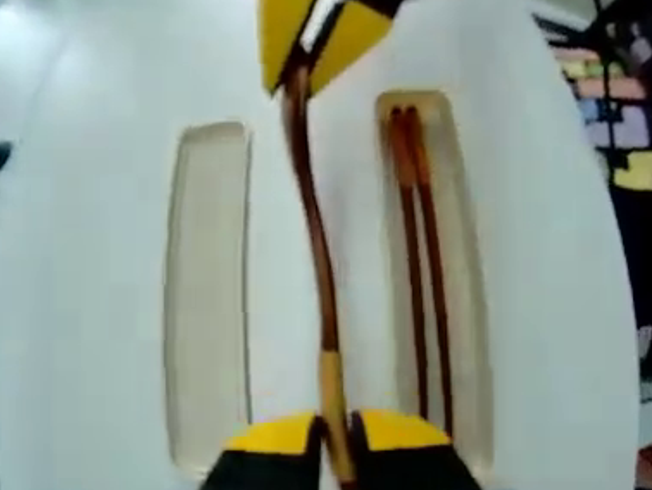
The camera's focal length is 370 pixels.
Q1. Guess how far the white cutlery case @ (463, 257) is from the lens.
A1. ~20.1 centimetres

Q2. The surface at (492, 95) from the white cutlery case @ (463, 257), distance?
A2. ~13.2 centimetres

Q3. Depth of the surface at (492, 95) from the viewer?
A3. ~23.5 centimetres

Q4. I'd like to know the distance between the surface at (163, 294) and the surface at (499, 345).
A4. ~20.7 centimetres

Q5. If I'm looking through this camera, how far away is the surface at (416, 270)?
A5. ~20.0 centimetres

Q6. Which is nearer to the camera, would you say: the surface at (392, 150) or the surface at (499, 345)?
A6. The surface at (499, 345)

Q7. Measure the surface at (392, 150) to the surface at (416, 270), straight line.
A7. ~7.9 centimetres

Q8. How far off is the surface at (364, 332) from the surface at (594, 232)?
A8. ~17.1 centimetres

